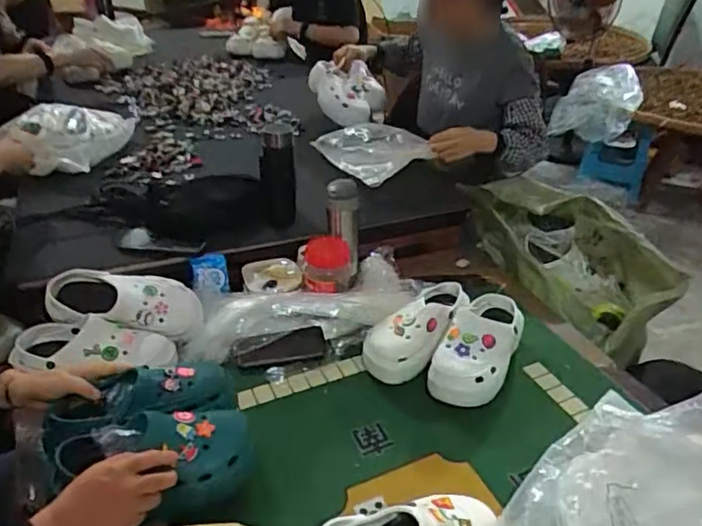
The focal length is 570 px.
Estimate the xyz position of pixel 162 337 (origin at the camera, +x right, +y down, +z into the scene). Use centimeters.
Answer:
(-30.5, 12.1, 92.3)

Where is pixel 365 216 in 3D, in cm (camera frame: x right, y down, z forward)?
(3.0, -10.0, 121.9)

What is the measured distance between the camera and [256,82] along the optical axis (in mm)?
1744

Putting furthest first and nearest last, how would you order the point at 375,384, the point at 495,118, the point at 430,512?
the point at 495,118 > the point at 375,384 > the point at 430,512

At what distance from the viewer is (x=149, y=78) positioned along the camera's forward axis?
172.8 cm

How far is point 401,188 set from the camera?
123.2cm

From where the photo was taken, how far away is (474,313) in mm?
974

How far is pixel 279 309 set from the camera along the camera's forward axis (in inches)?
40.03

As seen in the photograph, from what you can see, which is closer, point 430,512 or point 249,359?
point 430,512

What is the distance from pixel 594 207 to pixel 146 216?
0.95 meters

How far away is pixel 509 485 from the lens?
0.79 meters

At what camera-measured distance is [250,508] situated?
0.72 metres

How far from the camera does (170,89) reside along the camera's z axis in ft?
5.53

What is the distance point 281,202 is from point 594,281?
0.70 metres

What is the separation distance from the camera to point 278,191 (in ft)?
3.74

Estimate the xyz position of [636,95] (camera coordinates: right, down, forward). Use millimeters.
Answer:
(1239, -725, 2466)

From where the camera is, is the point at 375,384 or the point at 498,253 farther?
the point at 498,253

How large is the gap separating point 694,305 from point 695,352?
0.519ft

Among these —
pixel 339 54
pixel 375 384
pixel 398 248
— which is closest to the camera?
pixel 375 384

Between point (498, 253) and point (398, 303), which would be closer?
point (398, 303)

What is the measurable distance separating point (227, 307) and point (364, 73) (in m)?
0.81

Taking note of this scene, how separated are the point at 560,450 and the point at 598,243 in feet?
2.12

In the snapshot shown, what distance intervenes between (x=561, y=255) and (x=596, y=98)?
1.57 m
